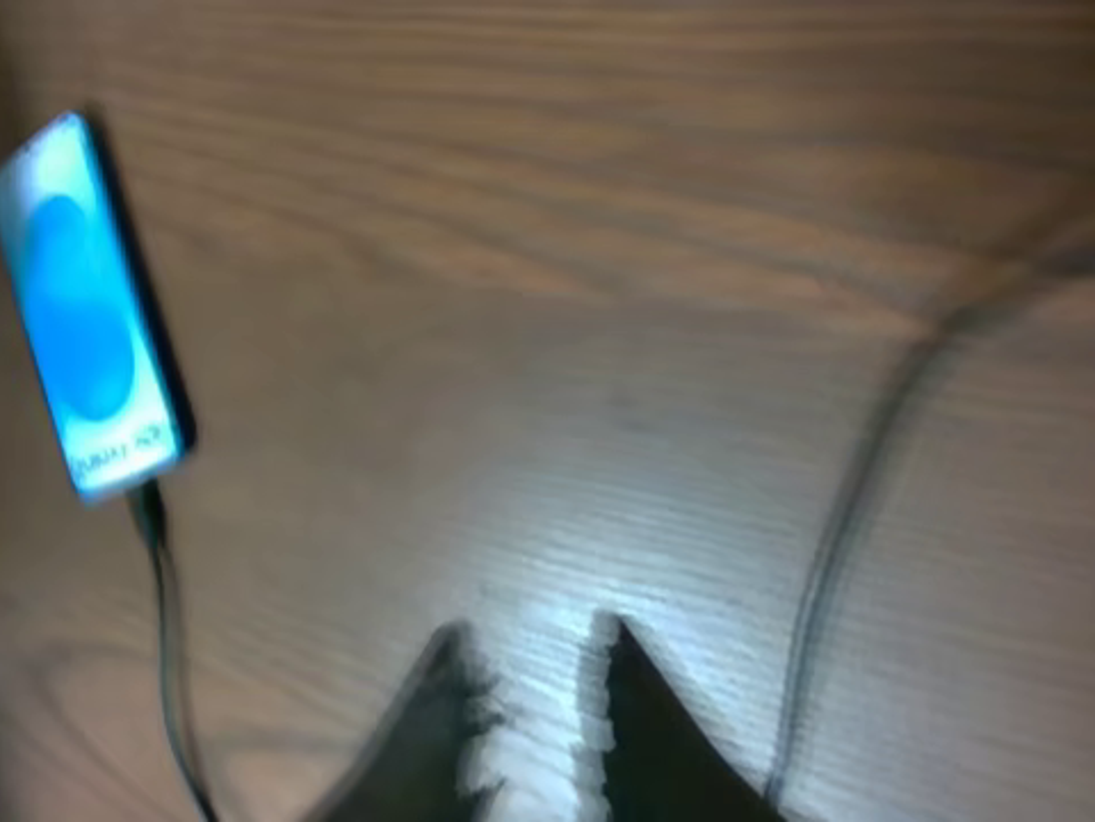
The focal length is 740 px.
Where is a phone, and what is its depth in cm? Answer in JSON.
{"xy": [62, 229], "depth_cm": 32.0}
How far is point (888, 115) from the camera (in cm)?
20.2
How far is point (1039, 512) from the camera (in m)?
0.20
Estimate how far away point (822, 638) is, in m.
0.22
